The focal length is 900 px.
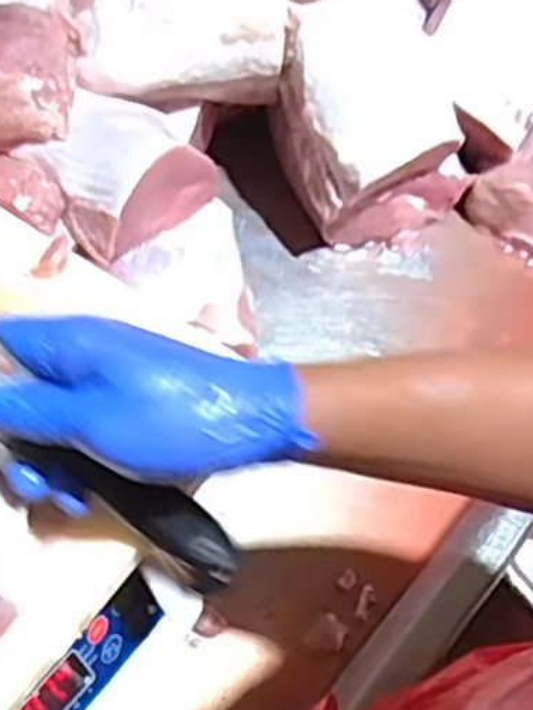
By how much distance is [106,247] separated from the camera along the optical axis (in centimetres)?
67.1

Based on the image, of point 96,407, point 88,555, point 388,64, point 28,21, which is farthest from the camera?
point 388,64

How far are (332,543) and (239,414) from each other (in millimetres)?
301

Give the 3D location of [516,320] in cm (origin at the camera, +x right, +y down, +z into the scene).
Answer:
(20.2, -2.3, 79.0)

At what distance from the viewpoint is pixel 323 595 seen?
0.626m

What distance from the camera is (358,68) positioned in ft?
2.446

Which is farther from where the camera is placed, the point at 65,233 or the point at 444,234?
the point at 444,234

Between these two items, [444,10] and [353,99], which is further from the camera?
[444,10]

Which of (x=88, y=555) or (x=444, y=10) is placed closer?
(x=88, y=555)

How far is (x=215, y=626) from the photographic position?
0.596 meters

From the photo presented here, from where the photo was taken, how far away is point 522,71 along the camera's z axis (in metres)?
0.850

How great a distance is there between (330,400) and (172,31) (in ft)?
1.441

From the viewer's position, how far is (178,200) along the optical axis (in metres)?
0.708

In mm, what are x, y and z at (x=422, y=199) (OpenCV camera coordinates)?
(124, -122, 797)

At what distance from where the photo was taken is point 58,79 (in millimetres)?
668

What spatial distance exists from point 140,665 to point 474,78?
53.4 cm

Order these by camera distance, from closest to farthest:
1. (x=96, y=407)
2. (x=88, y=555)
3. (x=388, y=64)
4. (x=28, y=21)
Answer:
1. (x=96, y=407)
2. (x=88, y=555)
3. (x=28, y=21)
4. (x=388, y=64)

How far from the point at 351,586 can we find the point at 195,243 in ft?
0.936

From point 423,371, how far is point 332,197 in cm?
38.2

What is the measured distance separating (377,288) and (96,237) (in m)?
0.244

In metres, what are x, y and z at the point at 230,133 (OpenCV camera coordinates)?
(-0.034, -0.186, 0.820)

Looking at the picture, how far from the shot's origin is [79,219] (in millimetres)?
668

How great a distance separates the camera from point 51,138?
672mm
